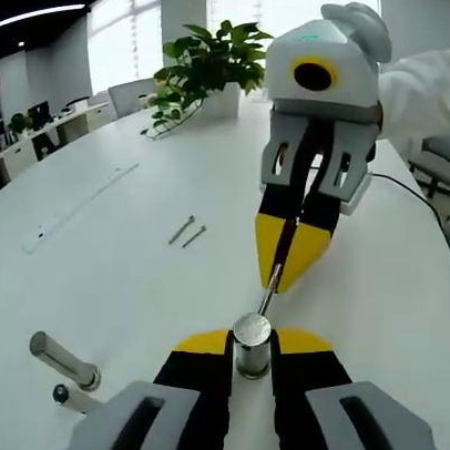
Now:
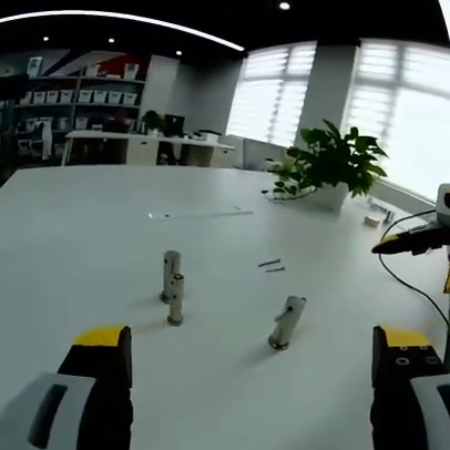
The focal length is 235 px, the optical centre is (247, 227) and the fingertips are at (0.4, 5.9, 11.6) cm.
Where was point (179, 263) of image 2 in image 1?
[52, 346]
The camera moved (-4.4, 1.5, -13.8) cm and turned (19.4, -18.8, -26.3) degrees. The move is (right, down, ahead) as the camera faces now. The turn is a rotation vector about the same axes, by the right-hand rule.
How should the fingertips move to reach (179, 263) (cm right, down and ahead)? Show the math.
Same point in image 1: (52, 346)
Lens distortion: too large to triangulate
Estimated depth ~ 25.5 cm
Right of the camera ~ -7.8 cm
Down from the camera ~ 4.0 cm
Offset = (right, down, depth) - fingertips = (-7.8, 4.0, 25.5) - (0.4, 5.9, 11.6) = (-8.2, -1.9, 13.9) cm
Would the fingertips close on that exact spot? no
